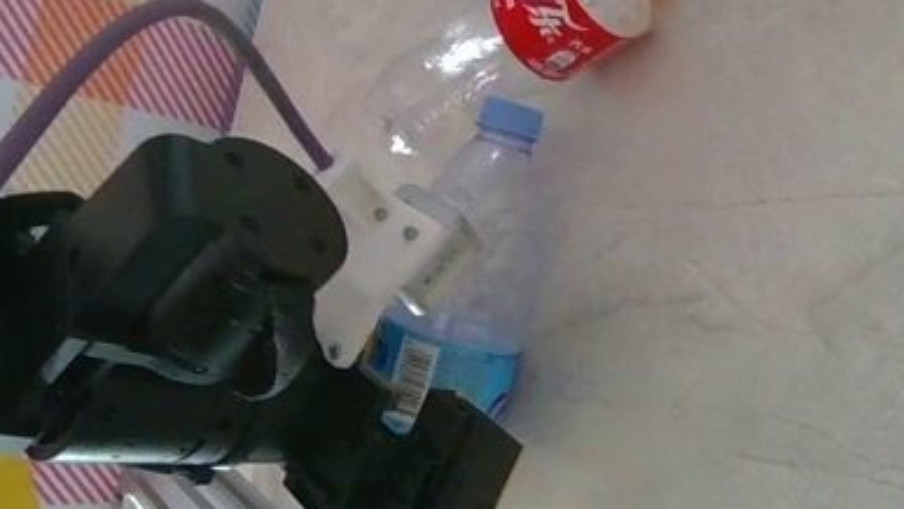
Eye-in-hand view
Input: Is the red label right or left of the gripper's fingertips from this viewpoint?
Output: right
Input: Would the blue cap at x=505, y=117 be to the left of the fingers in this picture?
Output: nope
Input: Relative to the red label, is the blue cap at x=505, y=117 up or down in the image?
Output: down
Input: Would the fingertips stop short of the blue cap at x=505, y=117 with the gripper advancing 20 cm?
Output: yep
